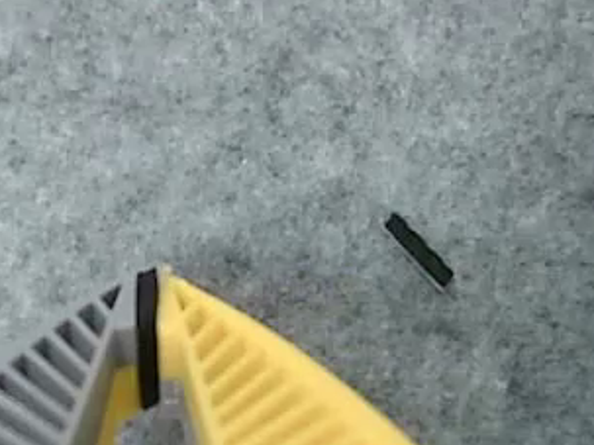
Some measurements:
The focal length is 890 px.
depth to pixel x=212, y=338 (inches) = 4.5
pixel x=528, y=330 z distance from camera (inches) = 5.5
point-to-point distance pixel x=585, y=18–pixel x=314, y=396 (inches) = 3.0
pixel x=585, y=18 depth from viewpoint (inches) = 5.6
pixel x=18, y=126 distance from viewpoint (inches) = 5.1
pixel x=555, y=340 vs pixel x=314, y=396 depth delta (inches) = 1.4
